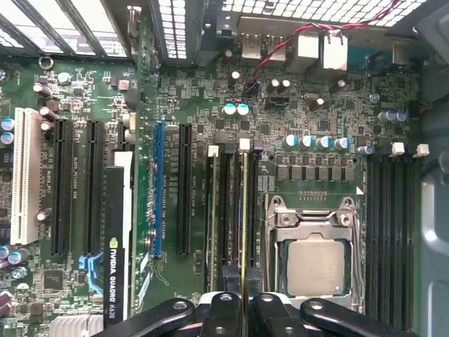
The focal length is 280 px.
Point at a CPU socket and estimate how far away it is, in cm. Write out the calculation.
Pixel: (316, 262)
Edges: (266, 251), (359, 253)
Span in pixels = √((359 − 266)² + (253 − 251)²) = 93 px
Real span ≈ 7.3 cm
Distance from the camera = focal length × real span / span in pixels = 280 × 7.3 / 93 = 22.0 cm
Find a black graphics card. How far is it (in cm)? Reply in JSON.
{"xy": [116, 245], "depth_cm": 12.5}
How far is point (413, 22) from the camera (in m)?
0.171
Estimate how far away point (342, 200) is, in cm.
21.1
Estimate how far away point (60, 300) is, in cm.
18.7
